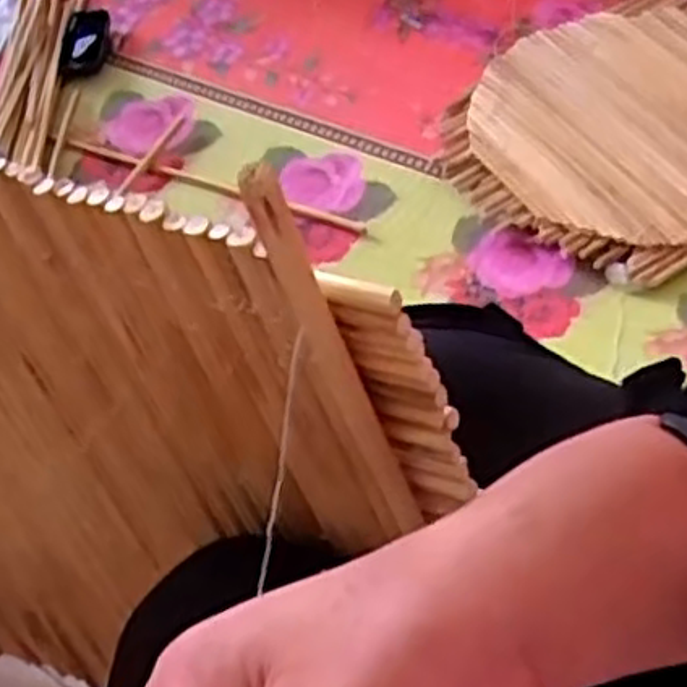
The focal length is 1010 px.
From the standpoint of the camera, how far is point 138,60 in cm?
113.2

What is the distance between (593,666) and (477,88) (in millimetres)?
826

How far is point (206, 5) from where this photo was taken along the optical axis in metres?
1.20

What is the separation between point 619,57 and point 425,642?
90.0 centimetres

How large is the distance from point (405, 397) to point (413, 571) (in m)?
0.10

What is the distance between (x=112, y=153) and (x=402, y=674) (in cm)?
92.8

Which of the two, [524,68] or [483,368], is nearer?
[483,368]

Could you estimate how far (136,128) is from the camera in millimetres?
1076

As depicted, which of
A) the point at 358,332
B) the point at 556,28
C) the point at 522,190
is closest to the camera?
the point at 358,332

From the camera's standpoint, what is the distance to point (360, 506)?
0.40 m

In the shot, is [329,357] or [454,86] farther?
[454,86]

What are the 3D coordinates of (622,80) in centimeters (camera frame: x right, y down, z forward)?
(28.1, -26.4, 99.8)

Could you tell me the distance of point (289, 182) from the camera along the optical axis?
3.307 ft

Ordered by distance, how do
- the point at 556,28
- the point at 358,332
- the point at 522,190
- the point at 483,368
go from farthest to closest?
1. the point at 556,28
2. the point at 522,190
3. the point at 483,368
4. the point at 358,332

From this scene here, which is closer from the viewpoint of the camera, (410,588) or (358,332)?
(410,588)

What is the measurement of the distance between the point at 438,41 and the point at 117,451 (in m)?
0.77

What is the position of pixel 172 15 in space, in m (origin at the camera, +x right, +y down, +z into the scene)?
(-0.201, -0.385, 1.169)

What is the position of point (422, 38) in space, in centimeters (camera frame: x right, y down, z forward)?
(8.7, -34.0, 110.7)

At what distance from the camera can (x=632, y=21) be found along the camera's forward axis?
1.04 metres

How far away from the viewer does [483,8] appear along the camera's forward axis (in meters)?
1.12

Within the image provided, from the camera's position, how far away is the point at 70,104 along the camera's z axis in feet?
3.74

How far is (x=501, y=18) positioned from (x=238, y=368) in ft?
2.85

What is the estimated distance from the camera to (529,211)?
940mm
